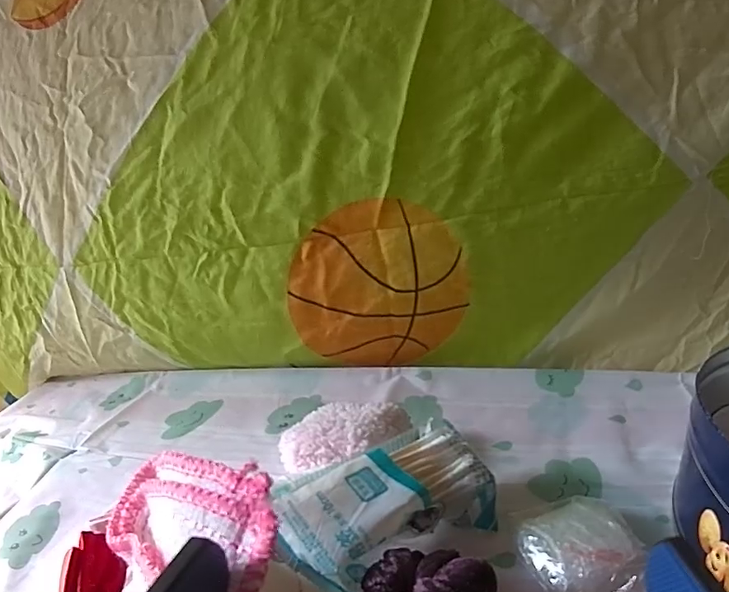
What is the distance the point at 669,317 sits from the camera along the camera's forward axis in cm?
36.8

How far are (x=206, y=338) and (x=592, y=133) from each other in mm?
364

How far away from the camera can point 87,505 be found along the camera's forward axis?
0.944ft

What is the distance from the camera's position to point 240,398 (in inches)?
16.89

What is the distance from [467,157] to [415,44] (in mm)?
92

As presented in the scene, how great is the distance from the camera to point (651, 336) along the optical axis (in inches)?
14.84

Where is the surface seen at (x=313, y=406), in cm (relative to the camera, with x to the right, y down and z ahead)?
(-4.2, 8.8, 39.7)

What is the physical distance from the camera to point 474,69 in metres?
0.326

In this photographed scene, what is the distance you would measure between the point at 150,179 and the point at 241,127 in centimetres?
9.8

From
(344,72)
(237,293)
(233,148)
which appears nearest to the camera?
(344,72)

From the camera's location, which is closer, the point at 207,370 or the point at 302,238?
the point at 302,238

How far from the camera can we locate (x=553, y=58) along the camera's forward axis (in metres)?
0.309

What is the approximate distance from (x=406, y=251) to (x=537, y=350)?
5.50 inches

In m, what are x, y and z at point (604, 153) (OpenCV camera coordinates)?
(0.165, -0.109, 0.324)

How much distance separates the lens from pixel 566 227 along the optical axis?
1.149 feet

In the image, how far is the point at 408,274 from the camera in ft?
1.266

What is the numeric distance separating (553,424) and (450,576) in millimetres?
188

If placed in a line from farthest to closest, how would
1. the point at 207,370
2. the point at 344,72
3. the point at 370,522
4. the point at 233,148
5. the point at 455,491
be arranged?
the point at 207,370, the point at 233,148, the point at 344,72, the point at 455,491, the point at 370,522

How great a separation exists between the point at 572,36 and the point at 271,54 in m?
0.216

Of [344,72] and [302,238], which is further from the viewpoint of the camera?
[302,238]

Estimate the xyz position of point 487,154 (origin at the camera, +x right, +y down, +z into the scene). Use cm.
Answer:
(8.3, -10.3, 34.1)

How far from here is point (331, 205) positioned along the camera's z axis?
1.244 ft

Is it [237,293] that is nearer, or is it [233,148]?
[233,148]
